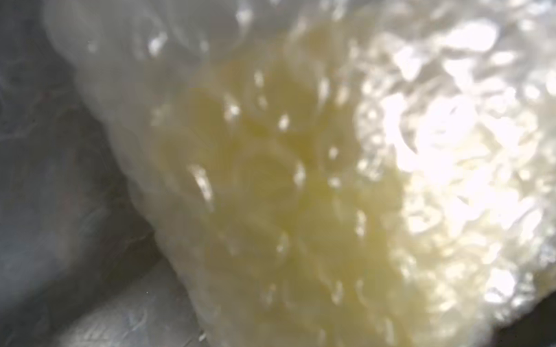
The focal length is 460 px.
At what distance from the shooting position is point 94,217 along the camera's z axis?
0.102m

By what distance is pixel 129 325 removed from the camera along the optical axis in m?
0.111

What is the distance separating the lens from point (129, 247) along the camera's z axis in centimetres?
10.9

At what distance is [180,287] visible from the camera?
0.121 meters

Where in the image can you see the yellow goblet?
(281, 217)
